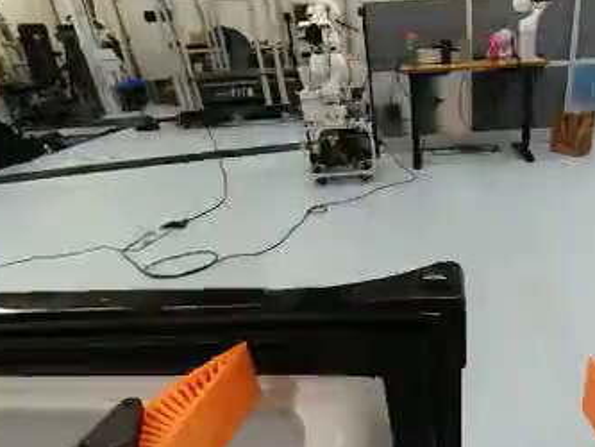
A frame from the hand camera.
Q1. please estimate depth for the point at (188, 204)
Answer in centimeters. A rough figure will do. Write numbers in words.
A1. three hundred twenty-one centimetres

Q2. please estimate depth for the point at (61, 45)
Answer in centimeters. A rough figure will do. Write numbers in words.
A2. eight hundred forty-seven centimetres

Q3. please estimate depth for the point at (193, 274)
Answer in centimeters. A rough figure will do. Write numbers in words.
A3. two hundred nineteen centimetres

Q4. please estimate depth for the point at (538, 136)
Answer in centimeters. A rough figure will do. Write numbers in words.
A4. three hundred fifty-six centimetres

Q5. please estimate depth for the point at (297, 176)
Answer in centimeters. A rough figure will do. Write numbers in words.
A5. three hundred fifty-three centimetres

